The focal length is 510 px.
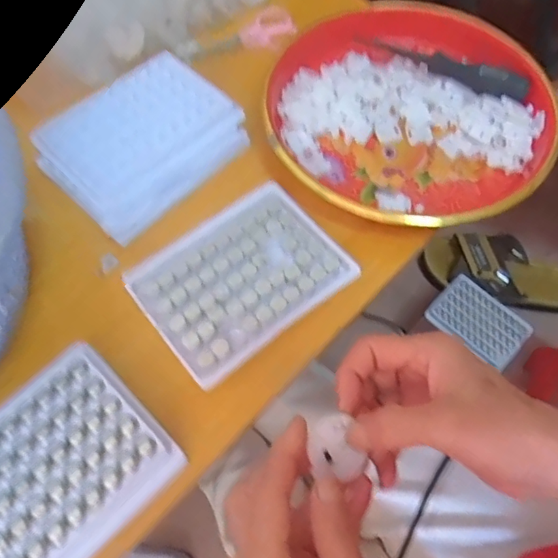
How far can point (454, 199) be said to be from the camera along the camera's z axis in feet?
1.244

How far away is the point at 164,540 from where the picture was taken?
0.706 metres

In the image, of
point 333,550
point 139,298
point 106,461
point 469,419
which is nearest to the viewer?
point 333,550

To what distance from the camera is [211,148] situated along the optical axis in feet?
1.218

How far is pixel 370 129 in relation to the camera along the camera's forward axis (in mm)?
403

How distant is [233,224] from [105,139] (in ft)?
0.360

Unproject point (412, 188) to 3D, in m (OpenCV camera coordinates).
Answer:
(0.100, -0.068, 0.381)

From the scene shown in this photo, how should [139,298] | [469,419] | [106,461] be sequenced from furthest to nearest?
[139,298], [106,461], [469,419]

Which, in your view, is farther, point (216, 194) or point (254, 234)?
point (216, 194)

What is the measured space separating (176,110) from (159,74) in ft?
0.138

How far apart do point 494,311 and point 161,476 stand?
0.620 metres

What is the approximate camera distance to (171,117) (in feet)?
1.221

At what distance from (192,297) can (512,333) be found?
22.72 inches

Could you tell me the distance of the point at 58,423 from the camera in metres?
0.282

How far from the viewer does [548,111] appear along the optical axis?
0.388 m

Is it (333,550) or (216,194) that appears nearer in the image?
(333,550)

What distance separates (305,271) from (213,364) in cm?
8.6

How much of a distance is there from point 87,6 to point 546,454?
47.9 cm

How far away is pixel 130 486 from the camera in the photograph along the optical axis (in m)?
0.270

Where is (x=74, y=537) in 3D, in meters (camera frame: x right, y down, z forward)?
(-0.103, 0.130, 0.258)

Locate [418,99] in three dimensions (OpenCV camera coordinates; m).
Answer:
(0.113, -0.145, 0.411)

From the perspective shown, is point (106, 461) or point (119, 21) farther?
point (119, 21)

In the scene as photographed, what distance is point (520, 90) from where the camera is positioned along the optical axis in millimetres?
402
